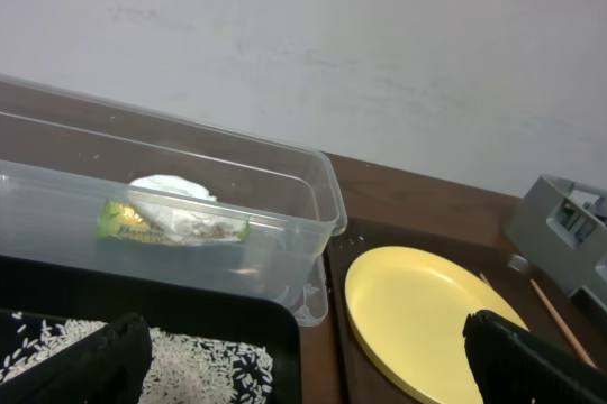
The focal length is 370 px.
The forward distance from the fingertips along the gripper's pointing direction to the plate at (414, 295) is 220 millimetres.
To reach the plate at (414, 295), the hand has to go right.
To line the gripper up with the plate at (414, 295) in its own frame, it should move 109 millimetres right and 176 millimetres down.
